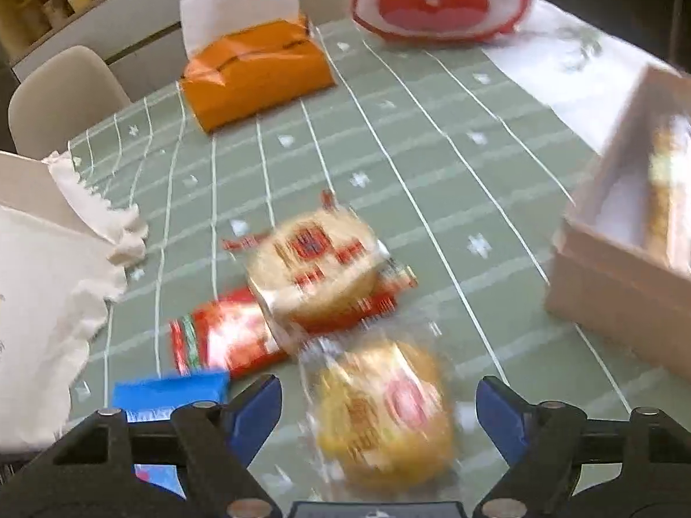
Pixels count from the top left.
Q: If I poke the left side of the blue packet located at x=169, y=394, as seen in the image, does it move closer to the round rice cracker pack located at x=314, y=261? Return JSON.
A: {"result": "yes"}
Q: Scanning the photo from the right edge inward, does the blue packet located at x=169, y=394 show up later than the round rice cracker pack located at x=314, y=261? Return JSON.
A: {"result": "yes"}
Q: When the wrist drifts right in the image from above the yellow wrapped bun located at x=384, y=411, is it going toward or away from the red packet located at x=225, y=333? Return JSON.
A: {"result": "away from"}
